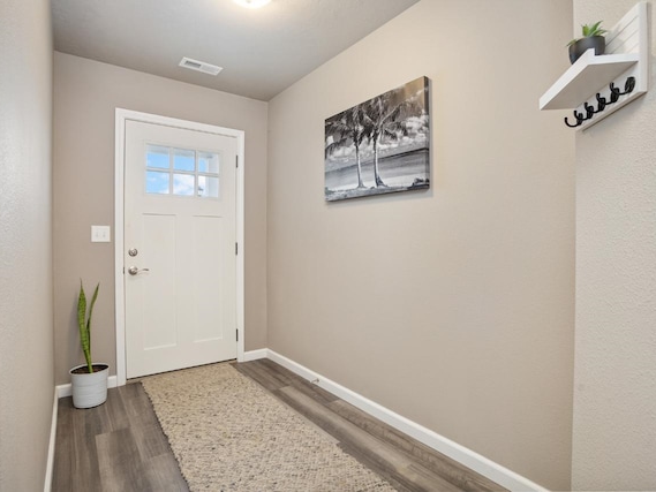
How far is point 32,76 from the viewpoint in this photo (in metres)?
1.33

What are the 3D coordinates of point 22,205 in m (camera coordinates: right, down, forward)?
(-0.89, -0.12, 1.08)

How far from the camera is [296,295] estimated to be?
3161 mm

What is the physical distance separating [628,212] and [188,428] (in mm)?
2315

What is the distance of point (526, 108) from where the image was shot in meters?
1.57

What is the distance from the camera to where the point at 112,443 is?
2.03 m

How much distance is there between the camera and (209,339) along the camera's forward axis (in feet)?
10.8

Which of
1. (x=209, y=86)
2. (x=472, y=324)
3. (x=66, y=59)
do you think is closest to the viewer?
(x=472, y=324)

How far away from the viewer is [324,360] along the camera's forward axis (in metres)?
2.81

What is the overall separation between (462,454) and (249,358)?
2163 mm

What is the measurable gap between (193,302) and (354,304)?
60.1 inches

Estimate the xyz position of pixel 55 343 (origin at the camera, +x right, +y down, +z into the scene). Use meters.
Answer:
(-1.94, 0.70, 2.63)

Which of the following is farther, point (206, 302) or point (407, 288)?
point (206, 302)

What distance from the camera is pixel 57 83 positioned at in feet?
8.79

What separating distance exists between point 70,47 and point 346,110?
1991mm

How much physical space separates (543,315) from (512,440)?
59cm

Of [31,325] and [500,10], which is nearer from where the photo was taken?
[31,325]

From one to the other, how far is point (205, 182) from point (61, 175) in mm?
1041

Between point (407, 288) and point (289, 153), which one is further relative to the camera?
point (289, 153)

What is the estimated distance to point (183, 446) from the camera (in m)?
1.98

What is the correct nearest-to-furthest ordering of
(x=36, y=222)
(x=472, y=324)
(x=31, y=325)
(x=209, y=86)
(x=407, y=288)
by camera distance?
(x=31, y=325) < (x=36, y=222) < (x=472, y=324) < (x=407, y=288) < (x=209, y=86)

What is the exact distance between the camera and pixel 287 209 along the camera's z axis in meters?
3.28

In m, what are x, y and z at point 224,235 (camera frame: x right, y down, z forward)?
(-0.95, -0.09, 3.37)
